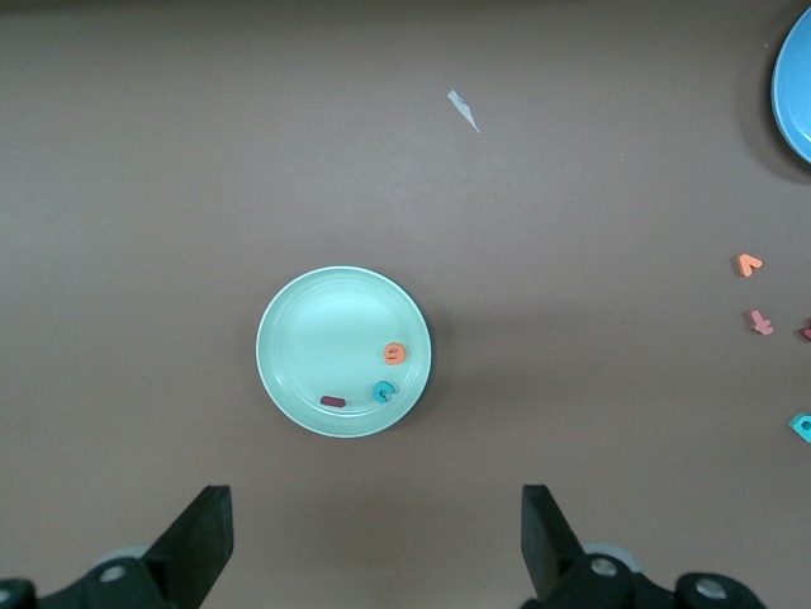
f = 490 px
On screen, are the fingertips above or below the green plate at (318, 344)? below
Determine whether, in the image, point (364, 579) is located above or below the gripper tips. below
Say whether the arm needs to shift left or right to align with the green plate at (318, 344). left
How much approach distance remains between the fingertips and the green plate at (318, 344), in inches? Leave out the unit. 16.2
